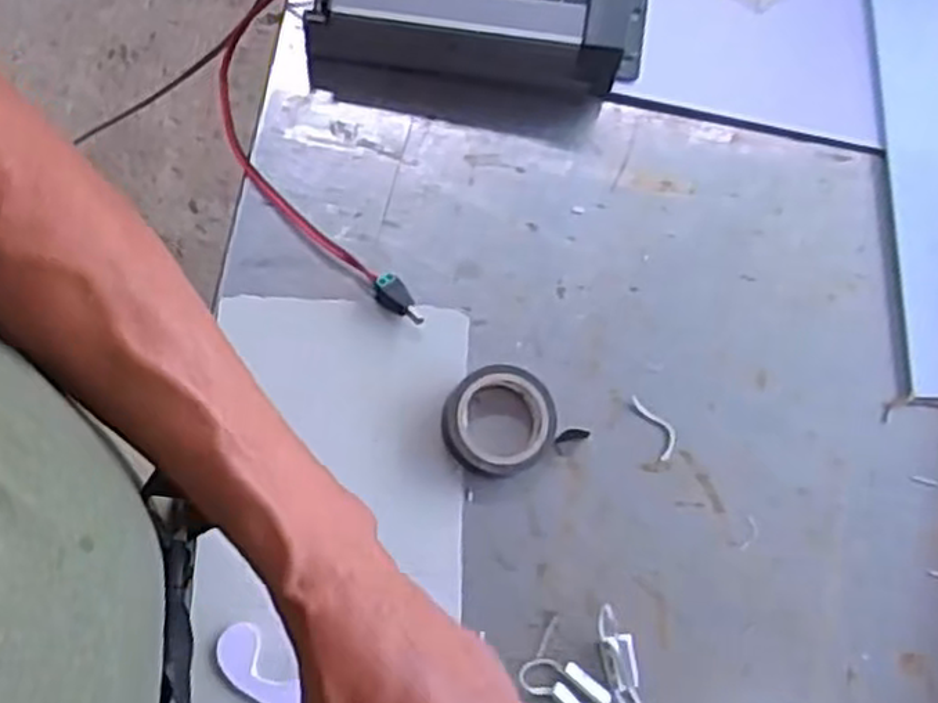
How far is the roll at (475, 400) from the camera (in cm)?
50.0
